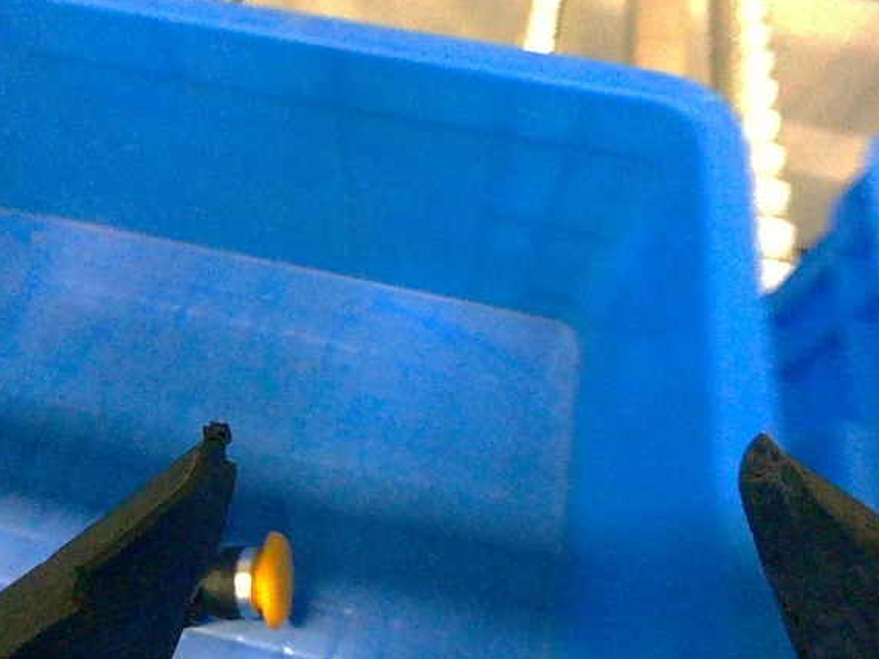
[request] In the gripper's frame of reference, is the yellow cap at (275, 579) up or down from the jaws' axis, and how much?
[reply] 13.4 cm down
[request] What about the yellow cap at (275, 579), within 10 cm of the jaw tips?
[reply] No
